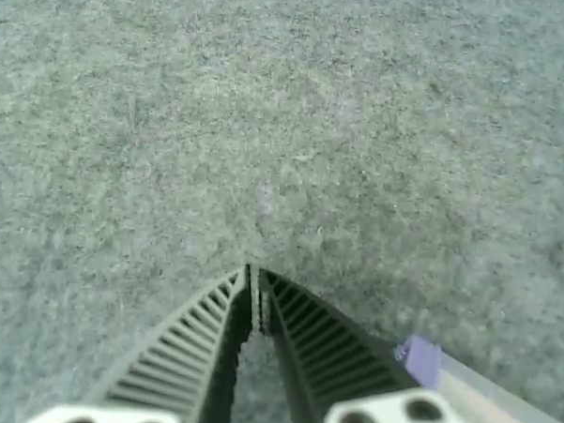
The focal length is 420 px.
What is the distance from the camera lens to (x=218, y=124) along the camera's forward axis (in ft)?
0.69

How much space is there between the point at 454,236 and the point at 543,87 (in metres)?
0.12

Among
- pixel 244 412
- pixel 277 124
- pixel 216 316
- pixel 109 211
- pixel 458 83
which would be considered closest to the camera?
pixel 216 316

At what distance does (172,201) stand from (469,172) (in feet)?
0.47

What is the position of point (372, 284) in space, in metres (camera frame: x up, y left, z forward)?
(-0.031, -0.039, 0.181)

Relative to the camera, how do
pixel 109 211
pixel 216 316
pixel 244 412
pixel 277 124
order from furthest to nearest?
pixel 277 124 > pixel 109 211 > pixel 244 412 > pixel 216 316

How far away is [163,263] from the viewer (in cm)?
17.7

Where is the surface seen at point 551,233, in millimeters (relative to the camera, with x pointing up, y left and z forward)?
(-10, -127, 200)

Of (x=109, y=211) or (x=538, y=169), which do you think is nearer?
(x=109, y=211)

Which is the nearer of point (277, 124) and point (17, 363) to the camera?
point (17, 363)

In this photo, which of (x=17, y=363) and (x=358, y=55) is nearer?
(x=17, y=363)

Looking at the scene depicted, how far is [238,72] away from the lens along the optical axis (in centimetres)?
22.5

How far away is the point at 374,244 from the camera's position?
18.9 cm

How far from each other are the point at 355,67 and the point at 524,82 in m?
0.10

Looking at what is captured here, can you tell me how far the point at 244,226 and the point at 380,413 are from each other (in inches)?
4.85

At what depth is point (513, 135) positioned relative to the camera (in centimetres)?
22.4

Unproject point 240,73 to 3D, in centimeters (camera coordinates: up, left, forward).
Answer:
(7.3, 2.2, 22.5)

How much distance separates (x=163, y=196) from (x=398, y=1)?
0.19 m

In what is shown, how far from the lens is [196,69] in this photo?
0.732ft

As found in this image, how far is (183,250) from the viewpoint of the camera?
180mm

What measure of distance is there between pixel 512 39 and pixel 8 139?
28.1 cm

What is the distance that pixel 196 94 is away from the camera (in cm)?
21.6

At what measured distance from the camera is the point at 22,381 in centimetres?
15.4
